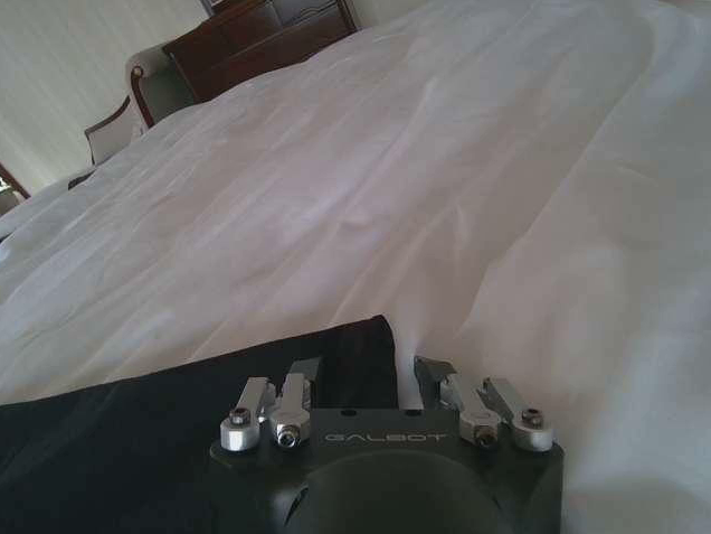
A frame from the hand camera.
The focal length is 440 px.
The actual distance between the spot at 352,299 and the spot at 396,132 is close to 24.9 cm.
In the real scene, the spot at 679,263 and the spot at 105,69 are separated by 398.5 cm, point to point.
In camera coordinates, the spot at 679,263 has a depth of 16.8 cm.
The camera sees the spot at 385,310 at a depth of 25.3 cm.
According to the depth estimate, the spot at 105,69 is 326.6 cm from the camera.
